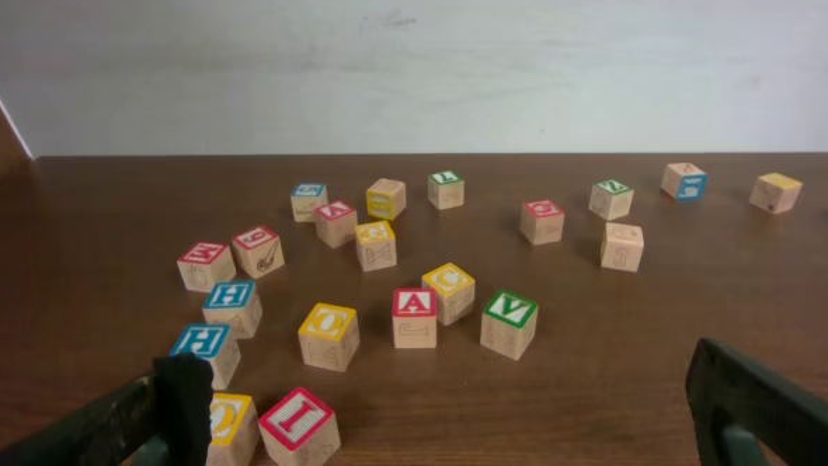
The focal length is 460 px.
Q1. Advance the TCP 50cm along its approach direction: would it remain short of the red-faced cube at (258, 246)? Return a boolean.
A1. False

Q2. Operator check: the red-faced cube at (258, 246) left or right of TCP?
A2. Left.

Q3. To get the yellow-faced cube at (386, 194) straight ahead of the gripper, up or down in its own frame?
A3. Down.

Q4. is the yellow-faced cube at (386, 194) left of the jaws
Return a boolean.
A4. True

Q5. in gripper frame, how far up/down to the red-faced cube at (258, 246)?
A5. Down 12.1cm.

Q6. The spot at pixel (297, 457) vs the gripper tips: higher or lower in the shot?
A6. Lower.

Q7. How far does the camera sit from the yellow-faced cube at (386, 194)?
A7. 46.2cm.

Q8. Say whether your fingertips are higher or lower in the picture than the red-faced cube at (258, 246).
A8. Lower.

